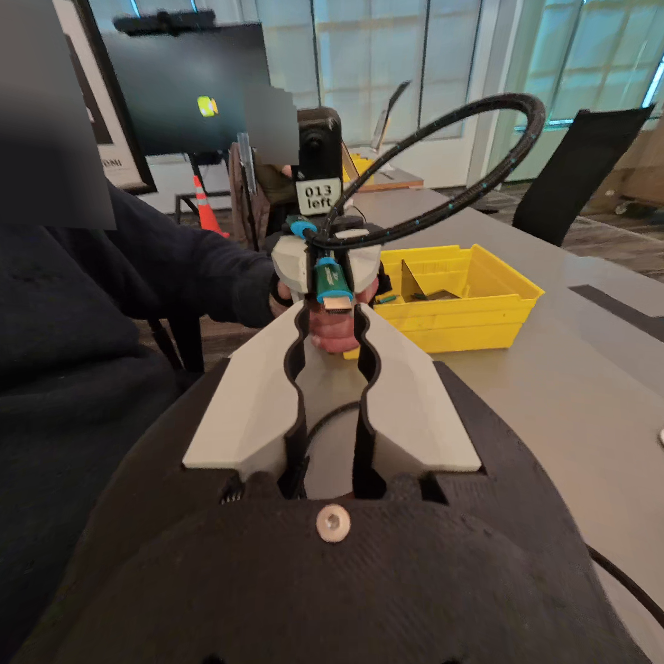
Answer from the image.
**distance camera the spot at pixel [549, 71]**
12.8 feet

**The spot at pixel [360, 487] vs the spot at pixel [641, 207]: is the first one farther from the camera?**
no

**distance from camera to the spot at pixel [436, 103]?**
14.1 feet

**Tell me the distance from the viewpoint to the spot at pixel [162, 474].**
0.2 feet

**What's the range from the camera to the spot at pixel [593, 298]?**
1.8 feet

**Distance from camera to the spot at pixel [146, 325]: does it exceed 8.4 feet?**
no

